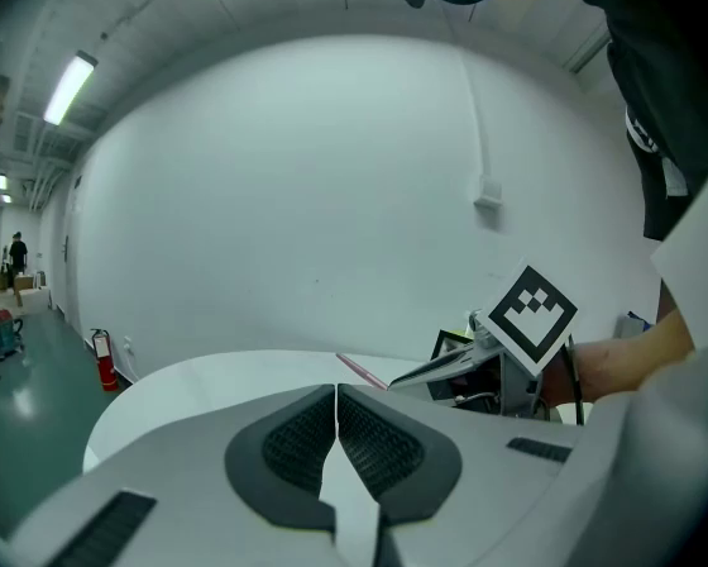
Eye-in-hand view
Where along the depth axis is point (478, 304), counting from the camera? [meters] around 0.593m
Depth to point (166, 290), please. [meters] around 0.663m
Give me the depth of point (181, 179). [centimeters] around 62.7cm
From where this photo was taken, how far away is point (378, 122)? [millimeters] around 576mm
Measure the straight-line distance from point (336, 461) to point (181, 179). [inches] around 45.7in
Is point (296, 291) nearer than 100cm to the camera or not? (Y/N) Y
